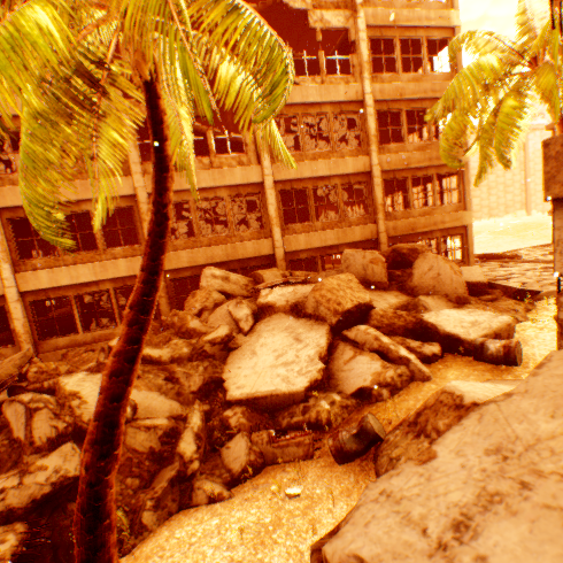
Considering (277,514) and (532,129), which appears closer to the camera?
(277,514)

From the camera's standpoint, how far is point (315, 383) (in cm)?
792

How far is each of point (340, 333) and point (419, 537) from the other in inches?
308

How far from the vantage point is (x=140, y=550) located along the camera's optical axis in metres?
4.85

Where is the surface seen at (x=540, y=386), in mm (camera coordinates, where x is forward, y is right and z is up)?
(2931, 2184, -888)

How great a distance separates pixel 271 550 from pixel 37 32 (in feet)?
19.6

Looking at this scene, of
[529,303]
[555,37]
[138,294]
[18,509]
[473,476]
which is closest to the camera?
[473,476]

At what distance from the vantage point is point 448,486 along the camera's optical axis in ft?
8.11

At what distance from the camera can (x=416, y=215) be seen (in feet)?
57.9

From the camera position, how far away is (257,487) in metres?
5.97

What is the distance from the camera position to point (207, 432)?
7730mm

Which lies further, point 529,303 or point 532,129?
point 532,129

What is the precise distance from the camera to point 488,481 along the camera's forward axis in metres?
2.37

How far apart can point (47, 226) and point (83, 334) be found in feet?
36.8

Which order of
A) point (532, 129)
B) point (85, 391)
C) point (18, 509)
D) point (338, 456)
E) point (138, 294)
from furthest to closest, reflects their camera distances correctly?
point (532, 129)
point (85, 391)
point (338, 456)
point (18, 509)
point (138, 294)

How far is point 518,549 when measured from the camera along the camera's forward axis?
192 cm

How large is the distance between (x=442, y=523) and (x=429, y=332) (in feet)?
24.7

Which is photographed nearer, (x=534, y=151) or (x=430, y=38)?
(x=430, y=38)

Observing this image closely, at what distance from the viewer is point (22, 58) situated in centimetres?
348

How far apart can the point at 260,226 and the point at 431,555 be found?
22.1 m

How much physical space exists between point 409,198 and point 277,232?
6752 millimetres

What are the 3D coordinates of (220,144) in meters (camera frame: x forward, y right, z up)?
(19.35, -3.05, 6.90)

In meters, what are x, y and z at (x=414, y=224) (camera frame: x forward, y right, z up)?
(17.52, 6.41, 2.68)
